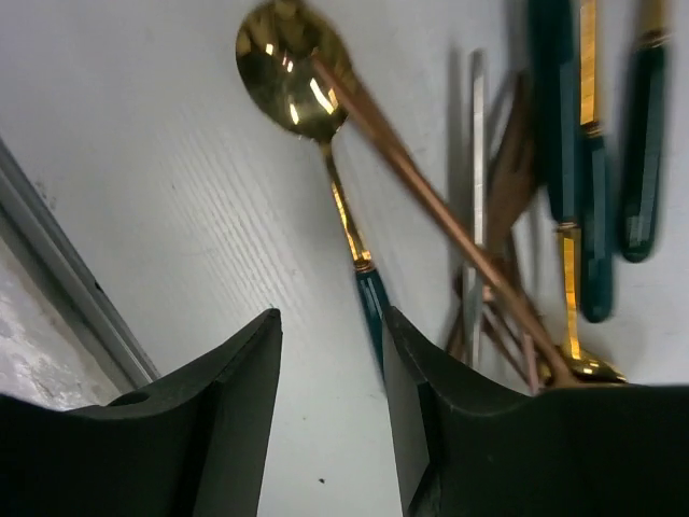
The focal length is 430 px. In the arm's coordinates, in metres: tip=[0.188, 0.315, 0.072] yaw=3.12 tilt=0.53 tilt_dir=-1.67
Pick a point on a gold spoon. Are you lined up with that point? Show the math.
Gold spoon: at (342, 205)
Where the gripper would land: (330, 275)
Offset right in the picture ≈ 0.005 m
Offset up in the picture ≈ 0.032 m
Picture right, in the arm's axes = (cos(yaw), sin(yaw)) = (cos(3.12), sin(3.12)) = (-1.000, 0.022)
Picture up, in the arm's axes = (-sin(yaw), cos(yaw)) = (-0.022, -1.000)
Move = offset right × picture right + offset up × picture up = 0.005 × (-1.000, 0.022) + 0.032 × (-0.022, -1.000) = (-0.006, -0.032) m
New position = tip + move = (0.188, 0.315) + (-0.006, -0.032) = (0.182, 0.283) m
Length of the move = √((-0.006)² + (-0.032)²) = 0.033 m
Lined up (within 0.02 m)? 0.033 ≥ 0.02, so no
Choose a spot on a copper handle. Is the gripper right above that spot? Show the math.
Copper handle: at (435, 210)
Where the gripper would land: (330, 275)
Offset right in the picture ≈ 0.040 m
Offset up in the picture ≈ 0.032 m
Picture right, in the arm's axes = (cos(yaw), sin(yaw)) = (cos(3.12), sin(3.12)) = (-1.000, 0.022)
Picture up, in the arm's axes = (-sin(yaw), cos(yaw)) = (-0.022, -1.000)
Move = offset right × picture right + offset up × picture up = 0.040 × (-1.000, 0.022) + 0.032 × (-0.022, -1.000) = (-0.041, -0.031) m
New position = tip + move = (0.188, 0.315) + (-0.041, -0.031) = (0.147, 0.284) m
Length of the move = √((-0.041)² + (-0.031)²) = 0.051 m
Lined up (within 0.02 m)? 0.051 ≥ 0.02, so no
